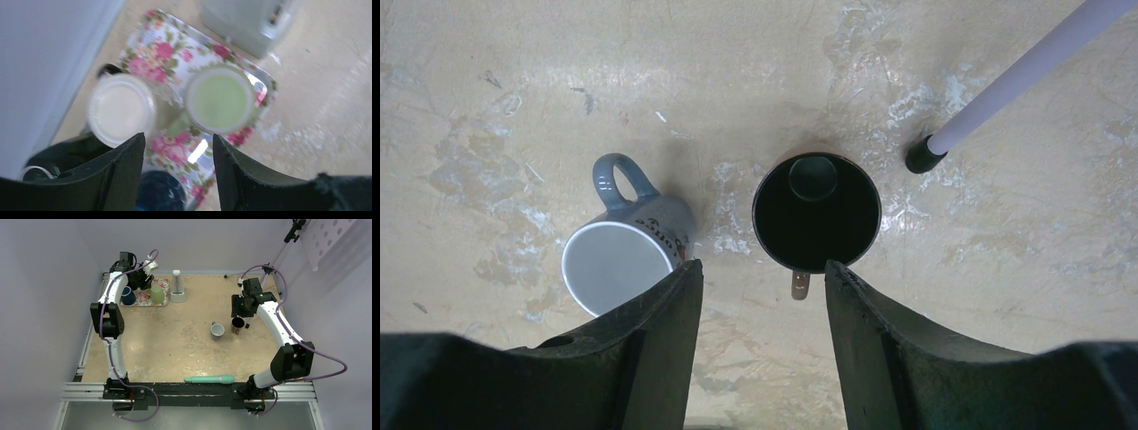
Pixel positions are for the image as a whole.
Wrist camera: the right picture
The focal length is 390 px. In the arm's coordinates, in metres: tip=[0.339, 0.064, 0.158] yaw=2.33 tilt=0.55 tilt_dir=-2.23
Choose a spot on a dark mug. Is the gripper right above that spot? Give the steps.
Dark mug: pixel (817, 213)
Spot straight below the gripper: (774, 231)
Offset right in the image ≈ 0.026 m
Offset up in the image ≈ -0.004 m
Image right, in the arm's axes = (cos(yaw), sin(yaw)) = (cos(2.33), sin(2.33)) = (-0.688, 0.725)
Image up, in the arm's axes = (-sin(yaw), cos(yaw)) = (-0.725, -0.688)
Move = offset right × image right + offset up × image up = 0.026 × (-0.688, 0.725) + (-0.004) × (-0.725, -0.688) = (-0.015, 0.022) m
Goal = tip + move = (0.339, 0.064) + (-0.015, 0.022) = (0.324, 0.086) m
Length of the move = √((-0.015)² + 0.022²) = 0.027 m
Lined up (within 0.02 m)? 0.027 ≥ 0.02, so no
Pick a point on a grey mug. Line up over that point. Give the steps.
Grey mug: pixel (621, 256)
Spot straight below the gripper: (774, 231)
Offset right in the image ≈ -0.087 m
Offset up in the image ≈ -0.014 m
Image right, in the arm's axes = (cos(yaw), sin(yaw)) = (cos(2.33), sin(2.33)) = (-0.688, 0.725)
Image up, in the arm's axes = (-sin(yaw), cos(yaw)) = (-0.725, -0.688)
Move = offset right × image right + offset up × image up = -0.087 × (-0.688, 0.725) + (-0.014) × (-0.725, -0.688) = (0.070, -0.053) m
Goal = tip + move = (0.339, 0.064) + (0.070, -0.053) = (0.409, 0.011) m
Length of the move = √(0.070² + (-0.053)²) = 0.088 m
Lined up before the move (within 0.02 m)? 0.088 ≥ 0.02, so no
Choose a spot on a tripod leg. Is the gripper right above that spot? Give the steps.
Tripod leg: pixel (1006, 81)
Spot straight below the gripper: (774, 231)
Offset right in the image ≈ 0.110 m
Offset up in the image ≈ 0.080 m
Image right, in the arm's axes = (cos(yaw), sin(yaw)) = (cos(2.33), sin(2.33)) = (-0.688, 0.725)
Image up, in the arm's axes = (-sin(yaw), cos(yaw)) = (-0.725, -0.688)
Move = offset right × image right + offset up × image up = 0.110 × (-0.688, 0.725) + 0.080 × (-0.725, -0.688) = (-0.134, 0.025) m
Goal = tip + move = (0.339, 0.064) + (-0.134, 0.025) = (0.205, 0.089) m
Length of the move = √((-0.134)² + 0.025²) = 0.136 m
Lined up (within 0.02 m)? 0.136 ≥ 0.02, so no
